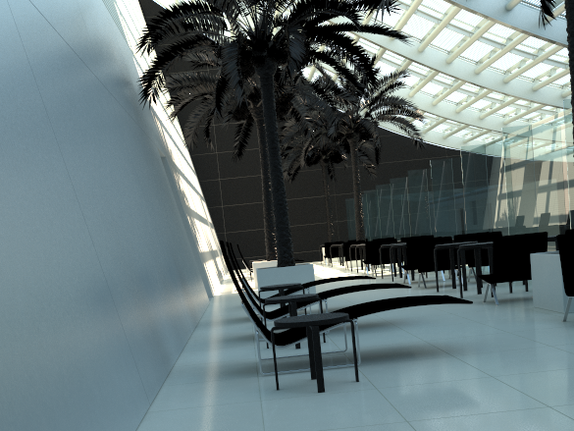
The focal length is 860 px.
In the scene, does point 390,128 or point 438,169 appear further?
point 390,128

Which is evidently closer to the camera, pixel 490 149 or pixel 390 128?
pixel 490 149

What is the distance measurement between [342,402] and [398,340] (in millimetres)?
3026

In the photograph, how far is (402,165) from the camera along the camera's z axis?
4062cm

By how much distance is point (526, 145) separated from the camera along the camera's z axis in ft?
50.0

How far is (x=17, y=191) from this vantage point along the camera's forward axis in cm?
439

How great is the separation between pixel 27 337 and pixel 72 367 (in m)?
0.62

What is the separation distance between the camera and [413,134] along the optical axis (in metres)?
29.2

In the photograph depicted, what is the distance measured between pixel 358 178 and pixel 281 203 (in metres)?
13.7

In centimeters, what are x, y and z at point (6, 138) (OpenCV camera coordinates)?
(-148, -40, 458)

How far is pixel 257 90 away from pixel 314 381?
1534 centimetres

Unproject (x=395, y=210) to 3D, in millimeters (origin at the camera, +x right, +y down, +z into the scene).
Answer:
(3316, -115, 26527)

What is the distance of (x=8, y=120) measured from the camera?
4.79 metres

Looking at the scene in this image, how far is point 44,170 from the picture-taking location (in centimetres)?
530

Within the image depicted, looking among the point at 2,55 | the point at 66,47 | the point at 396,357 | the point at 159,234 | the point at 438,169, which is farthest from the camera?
the point at 438,169

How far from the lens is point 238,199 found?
4018cm

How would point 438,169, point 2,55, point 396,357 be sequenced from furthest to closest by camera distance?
point 438,169 > point 396,357 > point 2,55

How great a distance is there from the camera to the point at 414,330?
9.20 m

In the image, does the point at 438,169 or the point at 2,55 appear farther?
the point at 438,169

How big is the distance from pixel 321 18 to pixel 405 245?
5.21 metres

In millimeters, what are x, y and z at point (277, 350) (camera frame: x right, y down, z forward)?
(-99, 1368, 8642)

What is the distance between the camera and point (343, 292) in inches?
385

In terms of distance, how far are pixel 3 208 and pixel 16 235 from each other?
0.14 m
